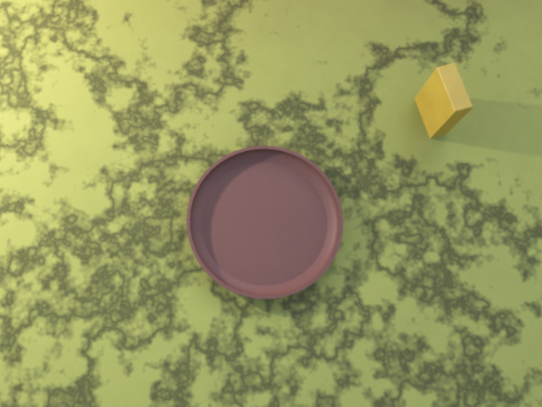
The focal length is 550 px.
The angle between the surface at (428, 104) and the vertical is 0°.
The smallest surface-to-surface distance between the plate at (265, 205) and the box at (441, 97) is 12.6 cm.
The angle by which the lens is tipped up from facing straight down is 15°.
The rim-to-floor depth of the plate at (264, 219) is 1.2 cm.
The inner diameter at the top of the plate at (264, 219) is 15.5 cm.
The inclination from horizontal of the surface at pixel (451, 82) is 0°.
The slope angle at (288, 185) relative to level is 0°.
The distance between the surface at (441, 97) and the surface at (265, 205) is 20.9 cm.
